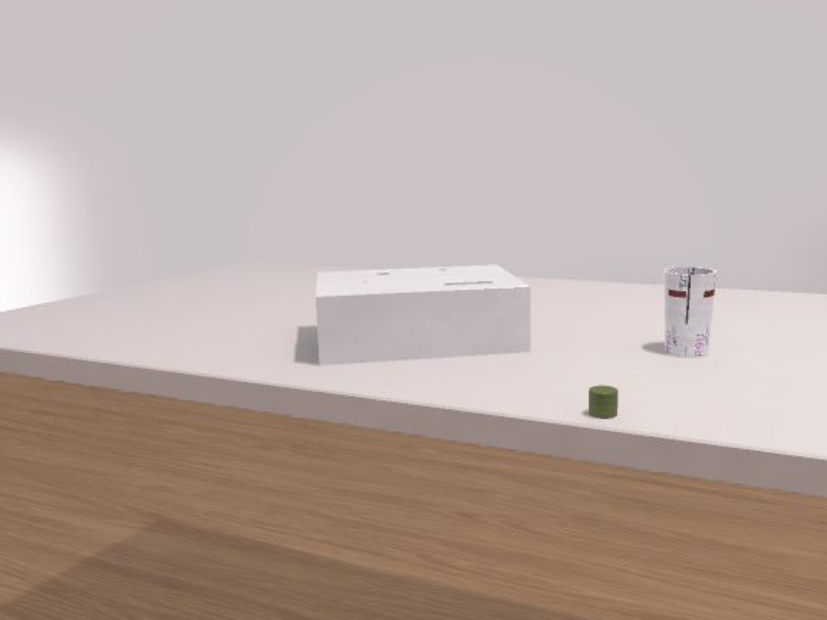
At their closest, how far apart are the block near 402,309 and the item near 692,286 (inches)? 5.2
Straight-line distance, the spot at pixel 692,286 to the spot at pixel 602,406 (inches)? 8.4
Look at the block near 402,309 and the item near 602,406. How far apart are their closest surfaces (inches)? 7.5
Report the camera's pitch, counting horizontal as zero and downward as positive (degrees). 11
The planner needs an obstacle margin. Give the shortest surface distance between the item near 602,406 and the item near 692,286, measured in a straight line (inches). 7.2
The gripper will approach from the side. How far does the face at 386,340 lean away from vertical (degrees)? 0
